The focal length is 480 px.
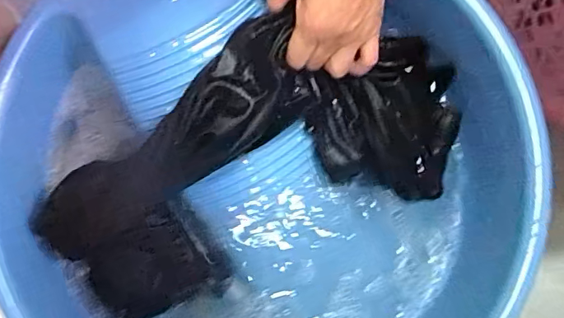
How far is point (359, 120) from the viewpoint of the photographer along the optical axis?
0.46 metres

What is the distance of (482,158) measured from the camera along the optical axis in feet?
1.56

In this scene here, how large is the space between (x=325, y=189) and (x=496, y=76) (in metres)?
0.19

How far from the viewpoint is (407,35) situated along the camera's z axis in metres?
0.52

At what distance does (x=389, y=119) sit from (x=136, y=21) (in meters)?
0.25

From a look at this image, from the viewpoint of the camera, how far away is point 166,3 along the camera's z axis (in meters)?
0.43

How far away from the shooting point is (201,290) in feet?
1.53

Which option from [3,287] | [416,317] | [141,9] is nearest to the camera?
[3,287]

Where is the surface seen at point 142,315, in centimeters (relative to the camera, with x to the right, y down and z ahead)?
(-13.4, 15.0, 45.0)

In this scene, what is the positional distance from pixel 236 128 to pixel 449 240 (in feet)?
0.82

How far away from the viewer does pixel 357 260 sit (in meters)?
0.48

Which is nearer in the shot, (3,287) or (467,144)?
(3,287)

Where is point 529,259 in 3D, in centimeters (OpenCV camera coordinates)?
(20.2, 8.3, 40.5)

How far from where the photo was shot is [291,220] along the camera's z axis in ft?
1.60

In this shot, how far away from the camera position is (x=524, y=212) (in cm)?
41.7

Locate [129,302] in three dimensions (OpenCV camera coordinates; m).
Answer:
(-0.146, 0.138, 0.451)

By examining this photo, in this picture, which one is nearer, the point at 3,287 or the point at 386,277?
the point at 3,287

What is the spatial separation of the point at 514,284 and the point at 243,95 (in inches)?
10.83

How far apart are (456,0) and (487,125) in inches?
4.70

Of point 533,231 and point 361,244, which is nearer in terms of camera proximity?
point 533,231

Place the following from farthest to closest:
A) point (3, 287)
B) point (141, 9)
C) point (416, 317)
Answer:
point (416, 317)
point (141, 9)
point (3, 287)

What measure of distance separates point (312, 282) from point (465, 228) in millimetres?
163

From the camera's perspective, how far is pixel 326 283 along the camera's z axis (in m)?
0.48
